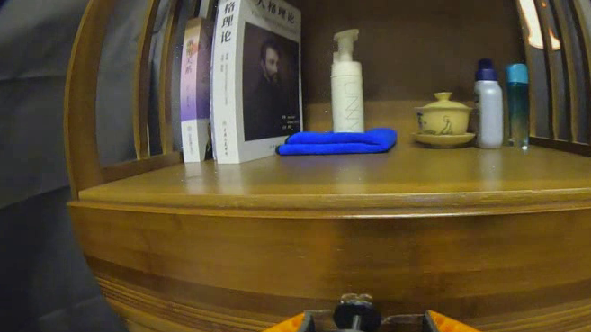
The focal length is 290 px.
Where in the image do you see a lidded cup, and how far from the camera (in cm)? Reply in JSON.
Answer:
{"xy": [444, 116], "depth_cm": 33.0}

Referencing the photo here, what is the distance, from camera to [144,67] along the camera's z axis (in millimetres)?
318

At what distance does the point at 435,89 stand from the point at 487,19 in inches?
7.76

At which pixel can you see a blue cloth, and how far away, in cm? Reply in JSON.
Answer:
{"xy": [338, 142], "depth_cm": 35.3}

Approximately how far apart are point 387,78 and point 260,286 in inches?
17.14

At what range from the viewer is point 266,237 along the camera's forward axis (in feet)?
0.513

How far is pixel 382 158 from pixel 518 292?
196 millimetres

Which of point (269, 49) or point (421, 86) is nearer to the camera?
point (269, 49)

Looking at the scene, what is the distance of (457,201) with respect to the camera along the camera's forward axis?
135 mm

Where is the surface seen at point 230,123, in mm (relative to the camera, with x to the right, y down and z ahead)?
(-75, -55, 328)

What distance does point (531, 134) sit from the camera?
37.5 centimetres

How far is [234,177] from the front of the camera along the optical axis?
0.241 m

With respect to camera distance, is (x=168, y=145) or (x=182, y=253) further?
(x=168, y=145)

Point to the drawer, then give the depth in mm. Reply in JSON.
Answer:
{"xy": [377, 288], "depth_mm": 140}

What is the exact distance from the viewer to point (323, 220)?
0.146 metres

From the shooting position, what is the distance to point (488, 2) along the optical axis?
1.237 ft

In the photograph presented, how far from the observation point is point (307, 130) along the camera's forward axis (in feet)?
1.696

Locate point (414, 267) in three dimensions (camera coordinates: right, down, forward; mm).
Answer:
(59, 60, 134)

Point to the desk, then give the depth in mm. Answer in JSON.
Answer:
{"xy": [504, 184], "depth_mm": 141}

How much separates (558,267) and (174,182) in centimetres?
29.4

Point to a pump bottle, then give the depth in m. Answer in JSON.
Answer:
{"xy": [347, 85], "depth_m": 0.386}

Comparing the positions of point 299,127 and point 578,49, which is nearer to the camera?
point 578,49
